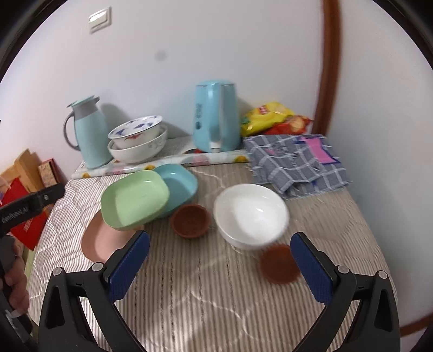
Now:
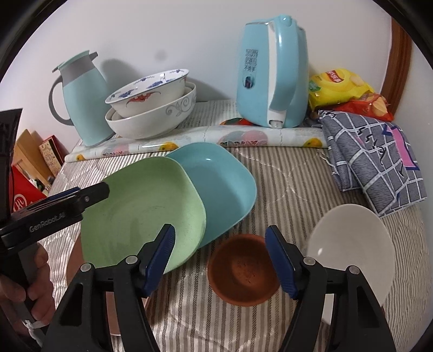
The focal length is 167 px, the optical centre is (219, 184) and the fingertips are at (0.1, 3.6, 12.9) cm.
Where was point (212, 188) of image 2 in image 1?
[174, 188]
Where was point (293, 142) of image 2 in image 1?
[226, 159]
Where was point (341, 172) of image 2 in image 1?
[256, 173]
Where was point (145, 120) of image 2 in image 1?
[135, 151]
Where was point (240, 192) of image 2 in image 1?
[189, 188]
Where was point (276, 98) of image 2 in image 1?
[211, 134]
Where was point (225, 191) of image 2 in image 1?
[182, 189]
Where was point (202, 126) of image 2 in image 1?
[171, 155]
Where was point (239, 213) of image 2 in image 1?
[188, 197]
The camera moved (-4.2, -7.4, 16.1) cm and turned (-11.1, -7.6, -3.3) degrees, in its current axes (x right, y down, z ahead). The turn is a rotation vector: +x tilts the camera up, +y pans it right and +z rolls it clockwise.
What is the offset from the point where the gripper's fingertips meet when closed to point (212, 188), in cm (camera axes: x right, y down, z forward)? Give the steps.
Same point in image 1: (174, 188)
Lens distortion: small
Corrected for the turn = (174, 188) rotated by (11.1, 7.6, 3.3) degrees = (197, 154)
Shift in y = 154 − 188 = -34 px
Pixels from centre = 154 − 184 = -30 px
Depth = (focal length × move down − pixels from centre × move ahead) ÷ shift = (167 × (-7.4) − (-30) × 16.1) ÷ (-34) = (-1235.8 − (-483)) ÷ (-34) = -752.8 ÷ (-34) = 22.1 cm
Right of the camera = (x − centre x) × depth ÷ focal length = (212 − 219) × 22.1 ÷ 167 = -0.9 cm
Down from the camera = (y − centre y) × depth ÷ focal length = (188 − 184) × 22.1 ÷ 167 = 0.5 cm
From the fingertips = (right, down, depth) − fingertips = (-0.9, 0.5, 22.1) − (0.1, 3.6, 12.9) = (-1.0, -3.1, 9.2) cm
Between the fingers? no
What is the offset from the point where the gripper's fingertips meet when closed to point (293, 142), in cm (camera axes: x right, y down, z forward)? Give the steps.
Same point in image 1: (226, 159)
Lens distortion: too large to triangulate
Depth ≈ 24.8 cm
Right of the camera ≈ 12.1 cm
Down from the camera ≈ -6.9 cm
From the fingertips = (right, down, depth) − fingertips = (12.1, -6.9, 24.8) − (0.1, 3.6, 12.9) = (12.0, -10.5, 11.9) cm
Between the fingers? no
